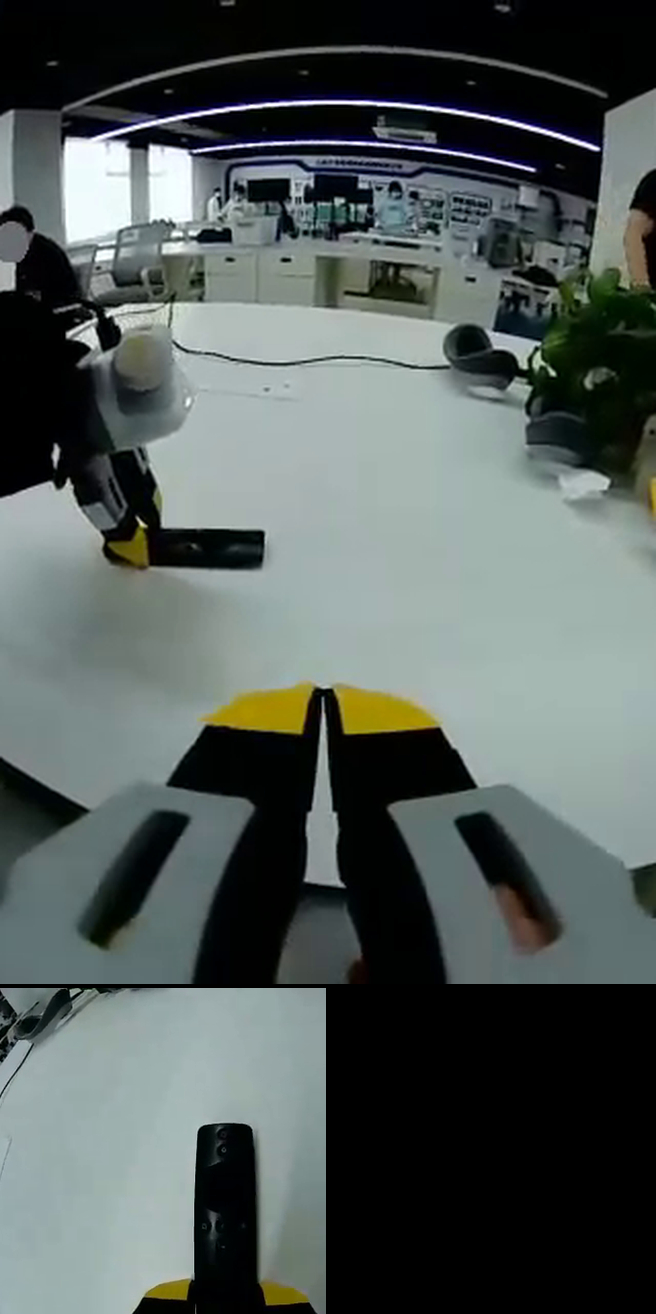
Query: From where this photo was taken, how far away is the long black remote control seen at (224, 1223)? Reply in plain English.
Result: Looks like 101 mm.
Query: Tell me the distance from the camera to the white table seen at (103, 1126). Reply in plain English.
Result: It's about 180 mm away.
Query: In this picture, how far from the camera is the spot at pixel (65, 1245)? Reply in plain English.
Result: I'd say 154 mm.
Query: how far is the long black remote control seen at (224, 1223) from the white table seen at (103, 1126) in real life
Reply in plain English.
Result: Straight line: 133 mm.
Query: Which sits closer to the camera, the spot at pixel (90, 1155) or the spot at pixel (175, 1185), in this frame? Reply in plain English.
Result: The spot at pixel (175, 1185) sits closer.
